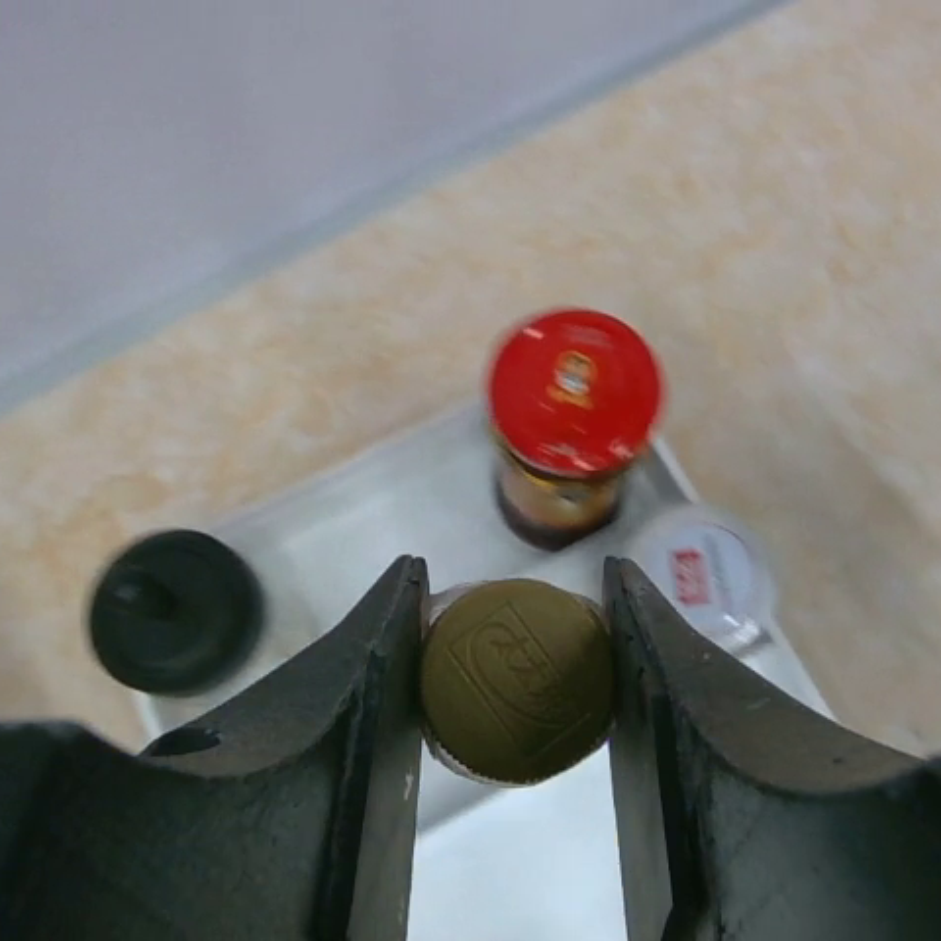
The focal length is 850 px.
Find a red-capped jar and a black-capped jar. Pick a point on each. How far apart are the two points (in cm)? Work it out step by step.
Red-capped jar: at (571, 402), depth ≈ 31.1 cm
Black-capped jar: at (177, 610), depth ≈ 31.0 cm
Offset in the image plane ≈ 16.3 cm
Depth offset = 31.1 − 31.0 = 0.1 cm
Straight-line distance = √(offset in the image plane² + depth offset²) = √(16.3² + 0.1²) = 16.3 cm
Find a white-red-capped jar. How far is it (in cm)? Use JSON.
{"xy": [704, 571], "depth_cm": 33.1}
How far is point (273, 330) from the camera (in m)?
0.479
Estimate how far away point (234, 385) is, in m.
0.468
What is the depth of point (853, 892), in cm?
5.0
